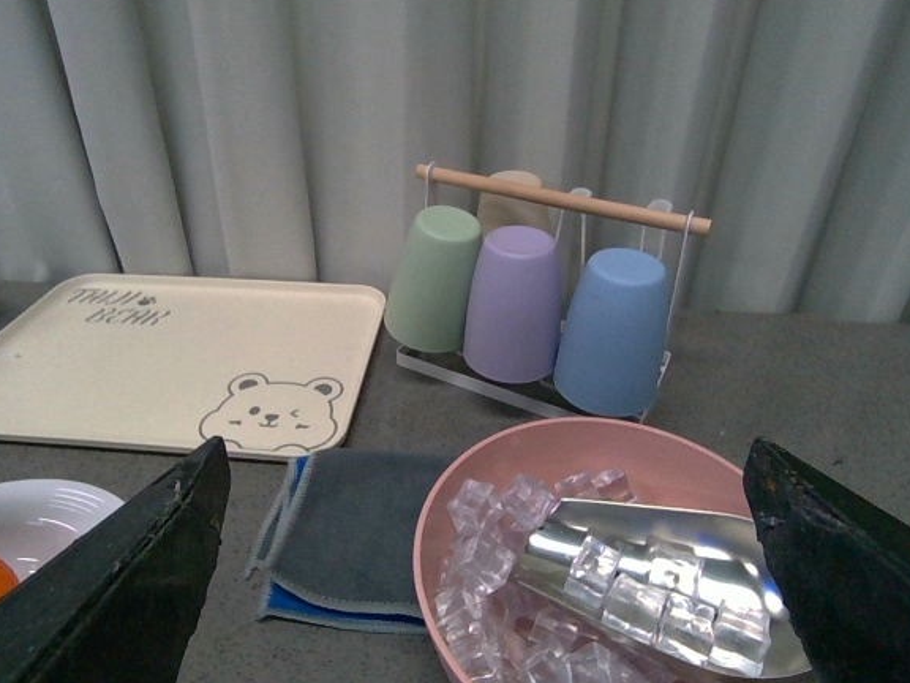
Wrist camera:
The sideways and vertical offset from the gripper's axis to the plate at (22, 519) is 10.9 inches left and 10.2 inches down.
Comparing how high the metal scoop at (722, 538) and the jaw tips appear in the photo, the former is lower.
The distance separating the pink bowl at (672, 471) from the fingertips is 12.6 inches.
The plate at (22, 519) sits 17.1 inches from the gripper's fingertips.
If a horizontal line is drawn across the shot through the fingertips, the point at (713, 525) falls below it.
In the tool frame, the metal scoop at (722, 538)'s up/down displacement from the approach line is 7.1 inches down.
